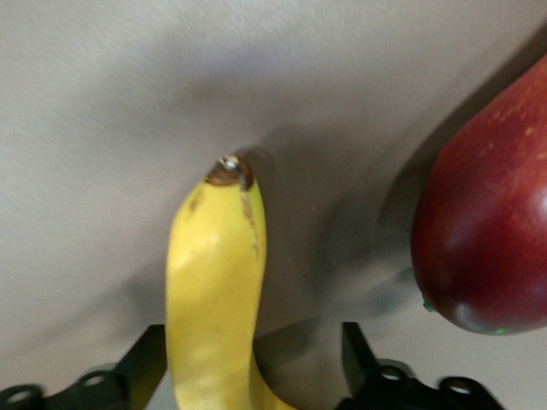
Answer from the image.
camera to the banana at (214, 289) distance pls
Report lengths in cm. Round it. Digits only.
11
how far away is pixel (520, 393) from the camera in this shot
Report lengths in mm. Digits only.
189
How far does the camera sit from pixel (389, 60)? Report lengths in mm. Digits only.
113
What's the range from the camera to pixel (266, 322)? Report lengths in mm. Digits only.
159
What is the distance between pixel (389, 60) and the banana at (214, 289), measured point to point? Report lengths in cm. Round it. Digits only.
10
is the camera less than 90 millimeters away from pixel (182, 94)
No.
